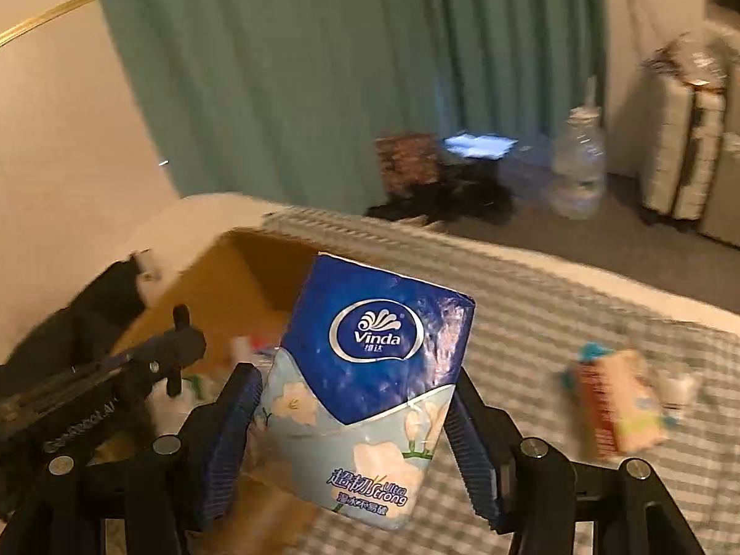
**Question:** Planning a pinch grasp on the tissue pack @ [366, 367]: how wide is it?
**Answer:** 4.9 cm

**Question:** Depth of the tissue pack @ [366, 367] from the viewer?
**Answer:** 10.0 cm

